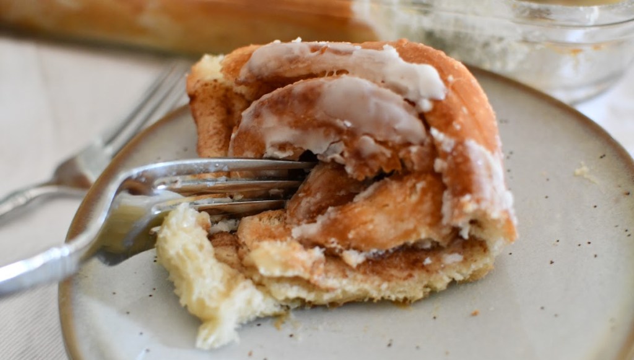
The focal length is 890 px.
For this image, determine the depth of the fork tine at (215, 166).
a: 240 millimeters
b: 110 millimeters
Answer: a
Not the length, the width: how wide is the fork tine at (215, 166)? Roughly is fine.
Answer: 3 millimeters
what length is the fork tine at (215, 166)
a: 265 millimeters
b: 85 millimeters
c: 150 millimeters
d: 48 millimeters
Answer: d
